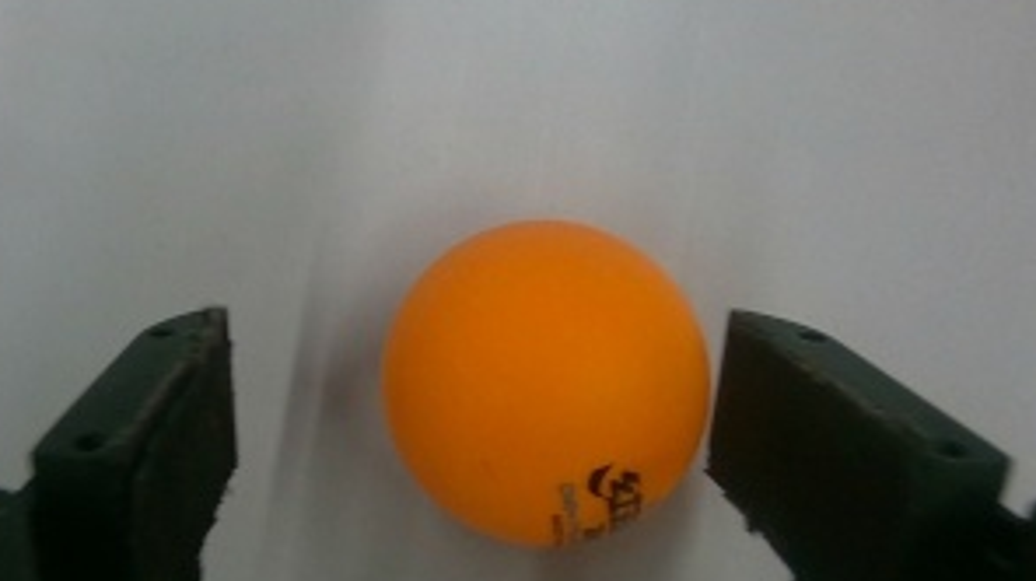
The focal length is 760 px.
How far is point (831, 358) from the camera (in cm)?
7.8
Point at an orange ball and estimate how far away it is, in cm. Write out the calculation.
Pixel: (547, 358)
Opposite edges: (432, 267), (659, 495)
Size in pixels = sqrt((659 - 432)^2 + (495 - 267)^2) = 322 px
Physical size: about 3.7 cm
Distance = focal length * physical size / size in pixels = 760 * 3.7 / 322 = 8.7 cm
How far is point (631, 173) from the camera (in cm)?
11.9
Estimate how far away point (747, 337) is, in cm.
8.6
